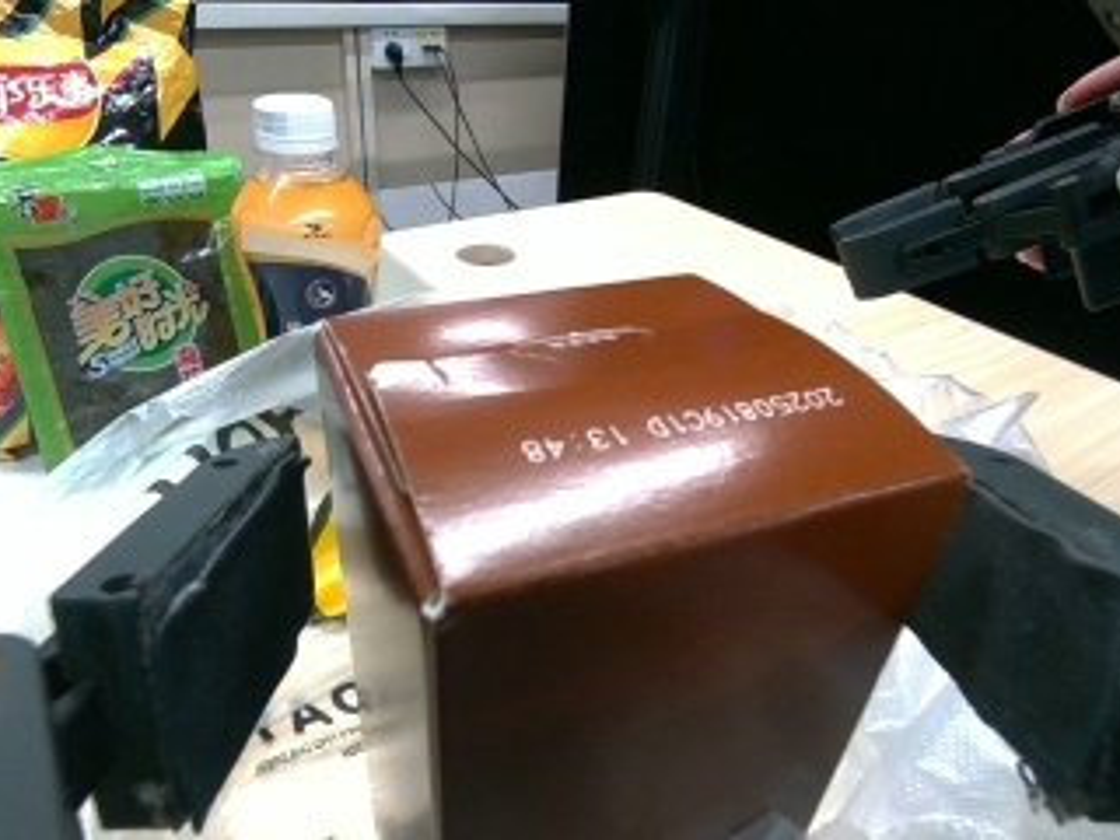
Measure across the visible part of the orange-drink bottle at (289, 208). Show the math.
Real size ≈ 5.0 cm
Endpoints: (235, 227), (358, 186)
Size in pixels = sqrt((358 - 235)^2 + (227 - 186)^2) = 130 px
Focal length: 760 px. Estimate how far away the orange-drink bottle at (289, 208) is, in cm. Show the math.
Distance from the camera = focal length * real size / size in pixels = 760 * 5.0 / 130 = 29.2 cm
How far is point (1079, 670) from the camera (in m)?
0.068
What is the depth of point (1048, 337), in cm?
105.8
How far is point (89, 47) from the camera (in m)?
0.334
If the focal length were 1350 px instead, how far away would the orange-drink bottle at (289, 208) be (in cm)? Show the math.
Distance from the camera = focal length * real size / size in pixels = 1350 * 5.0 / 130 = 51.9 cm
